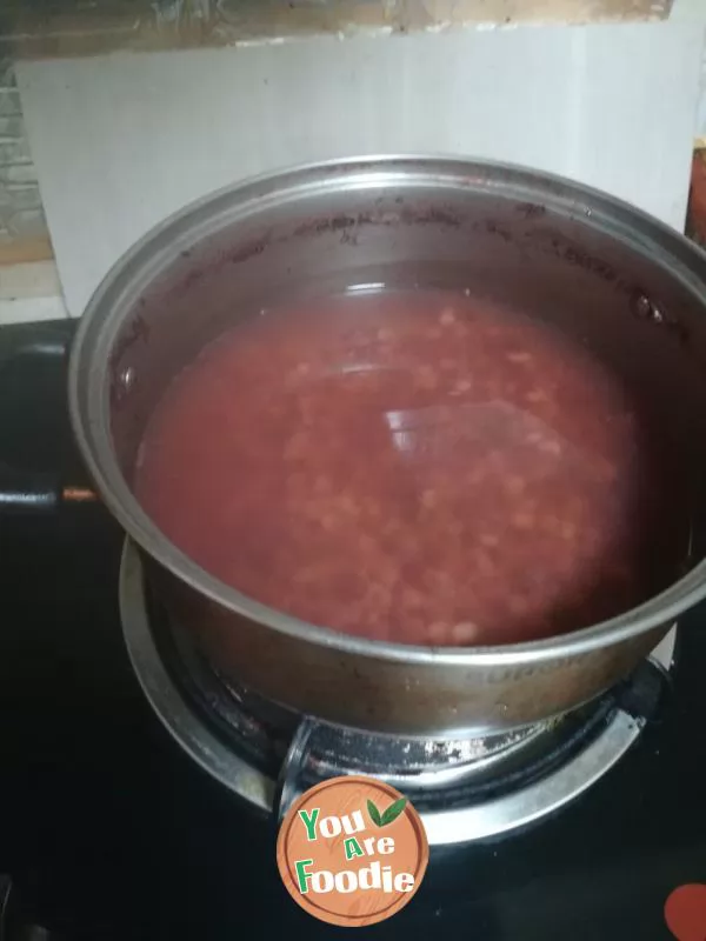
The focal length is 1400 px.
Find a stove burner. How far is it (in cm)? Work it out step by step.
Position in the image: (412, 766)
Edge pixels: (148, 695), (600, 775)
Span in pixels = sqrt((600 - 148)**2 + (775 - 695)**2) = 459 px
Physical span ~ 18.5 cm
Distance from the camera = focal length * physical span / span in pixels = 1400 * 18.5 / 459 = 56.4 cm
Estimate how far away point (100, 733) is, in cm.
58.0
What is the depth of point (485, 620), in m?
0.575
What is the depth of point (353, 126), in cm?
69.7
